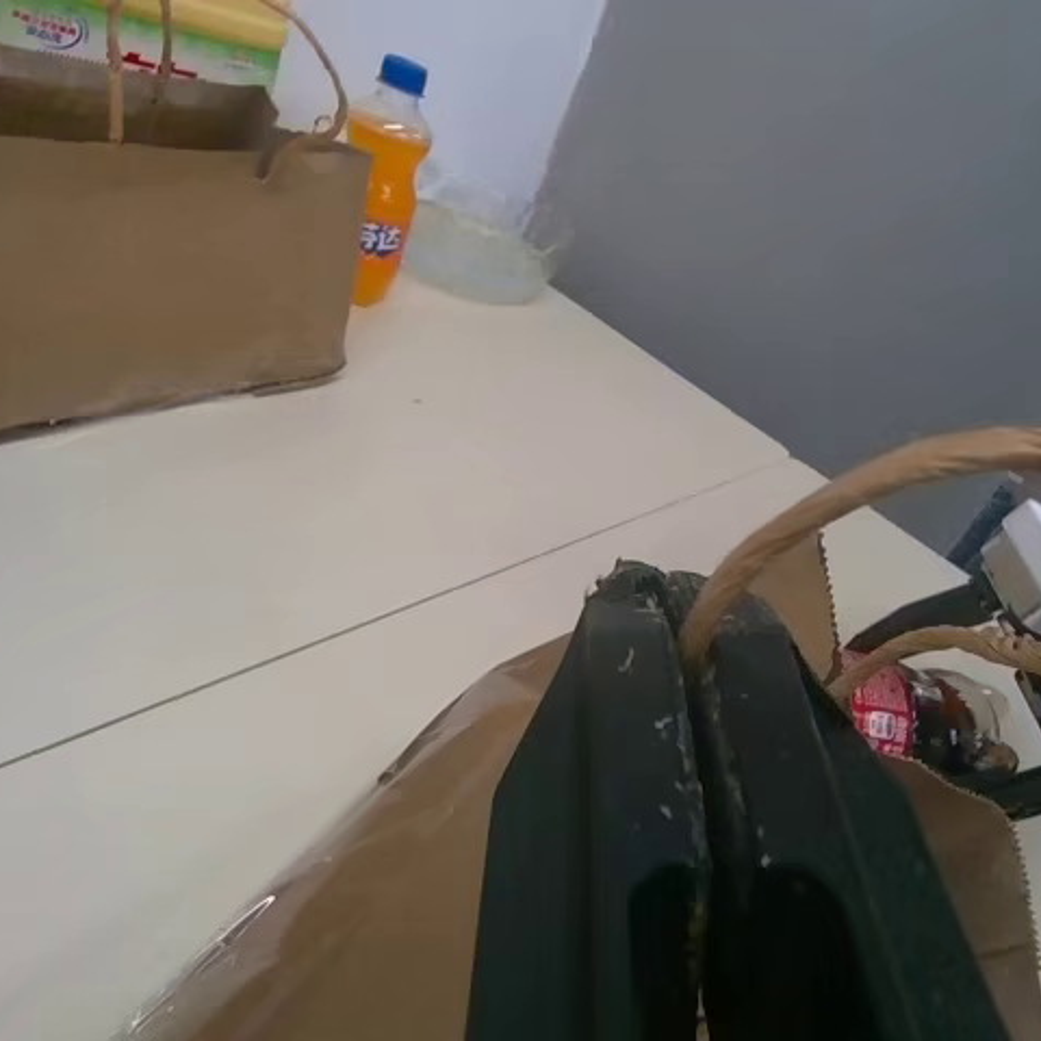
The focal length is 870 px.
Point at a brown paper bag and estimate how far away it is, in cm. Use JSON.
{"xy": [87, 276], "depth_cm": 33.9}
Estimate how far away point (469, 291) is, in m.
0.689
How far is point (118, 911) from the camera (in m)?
0.222
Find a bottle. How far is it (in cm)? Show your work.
Location: (387, 129)
Endpoints: (386, 55), (394, 276)
Size in pixels = √((394 − 386)² + (276 − 55)²) = 221 px
Physical size ≈ 13.6 cm
Distance from the camera = focal length × physical size ÷ size in pixels = 870 × 13.6 ÷ 221 = 53.5 cm
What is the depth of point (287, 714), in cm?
29.4
